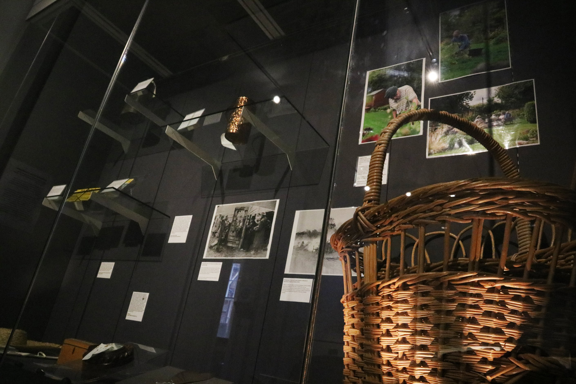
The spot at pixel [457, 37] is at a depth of 2.62 meters.
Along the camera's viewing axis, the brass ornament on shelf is 2.12 meters out.
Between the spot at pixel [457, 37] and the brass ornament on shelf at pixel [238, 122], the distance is 1.35 meters.
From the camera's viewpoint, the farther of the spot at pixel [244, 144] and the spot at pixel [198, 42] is the spot at pixel [198, 42].
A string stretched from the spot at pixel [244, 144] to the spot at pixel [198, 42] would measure 1.07 meters.
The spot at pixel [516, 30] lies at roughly 2.48 meters from the camera.
